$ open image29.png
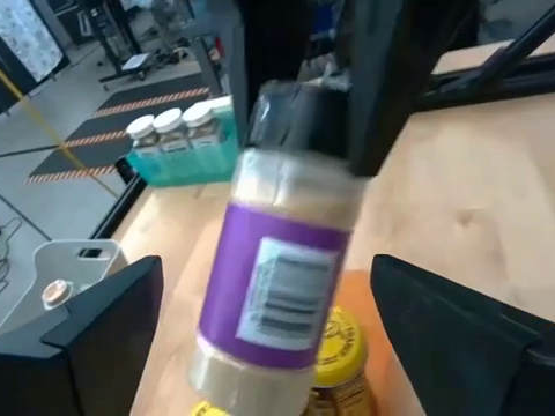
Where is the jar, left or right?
left

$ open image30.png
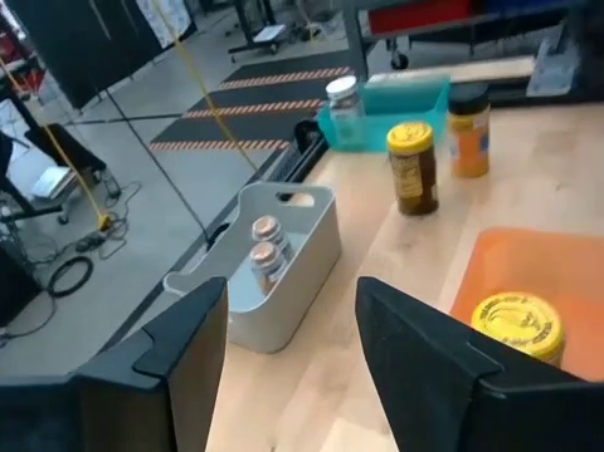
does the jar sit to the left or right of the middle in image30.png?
right

